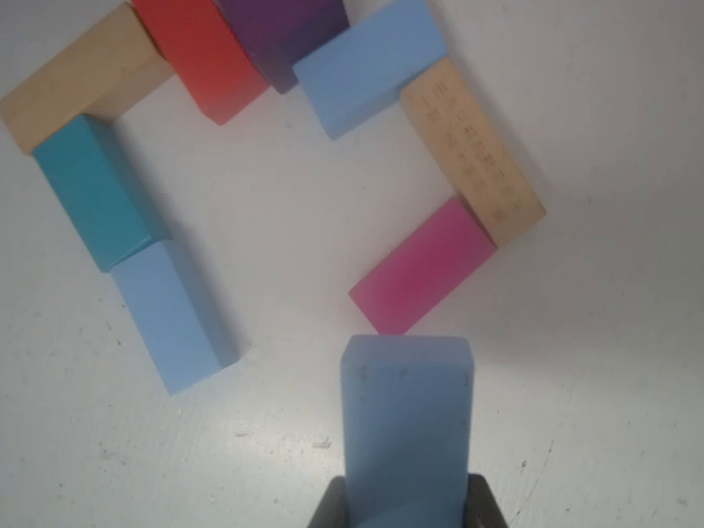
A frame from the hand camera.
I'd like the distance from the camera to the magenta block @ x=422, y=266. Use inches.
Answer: Approx. 5.6 inches.
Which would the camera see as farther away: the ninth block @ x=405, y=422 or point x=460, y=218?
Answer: Point x=460, y=218.
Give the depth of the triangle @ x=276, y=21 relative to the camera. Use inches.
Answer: Approx. 5.4 inches.
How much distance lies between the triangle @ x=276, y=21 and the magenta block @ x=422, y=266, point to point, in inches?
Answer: Approx. 4.1 inches.
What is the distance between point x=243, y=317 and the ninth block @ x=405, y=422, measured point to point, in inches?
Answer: Approx. 4.6 inches.
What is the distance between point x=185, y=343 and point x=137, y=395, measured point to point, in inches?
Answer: Approx. 1.8 inches.
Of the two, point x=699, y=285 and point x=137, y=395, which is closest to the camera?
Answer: Point x=699, y=285.
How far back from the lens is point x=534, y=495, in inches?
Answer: Approx. 6.1 inches.
